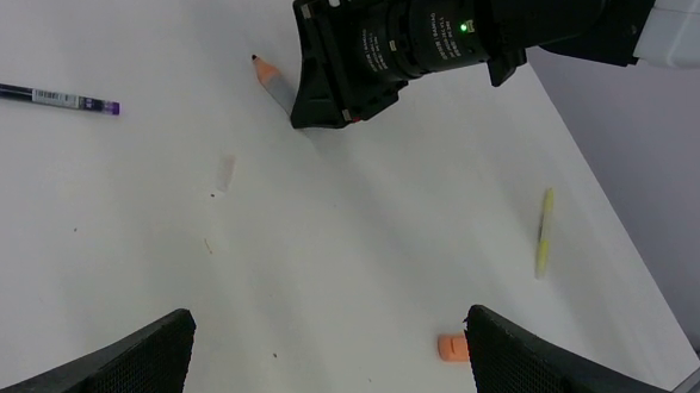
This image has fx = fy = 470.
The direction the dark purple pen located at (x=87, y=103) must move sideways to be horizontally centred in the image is right.
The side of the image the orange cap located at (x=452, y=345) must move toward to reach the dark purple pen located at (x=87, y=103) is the left.
